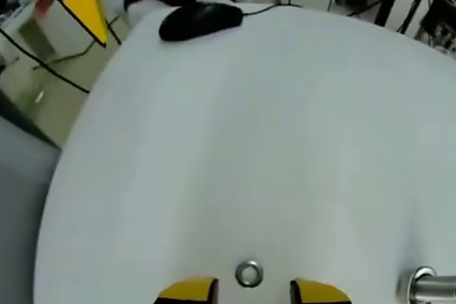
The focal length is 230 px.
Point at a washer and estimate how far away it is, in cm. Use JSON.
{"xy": [248, 272], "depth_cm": 14.6}
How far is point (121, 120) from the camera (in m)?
0.194
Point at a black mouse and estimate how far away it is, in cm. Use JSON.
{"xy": [198, 20], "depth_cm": 21.6}
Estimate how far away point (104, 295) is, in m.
0.139
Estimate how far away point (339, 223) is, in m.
0.156
